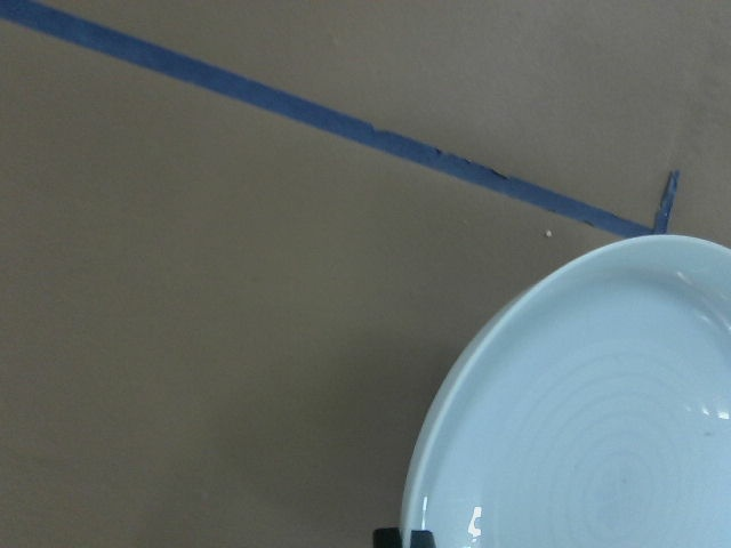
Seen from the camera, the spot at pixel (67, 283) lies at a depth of 19.0 cm.
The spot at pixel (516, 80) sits 24.8 cm from the camera.
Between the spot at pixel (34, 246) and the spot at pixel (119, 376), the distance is 5.4 cm.
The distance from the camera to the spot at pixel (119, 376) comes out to 19.6 cm.
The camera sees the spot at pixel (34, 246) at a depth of 18.6 cm.
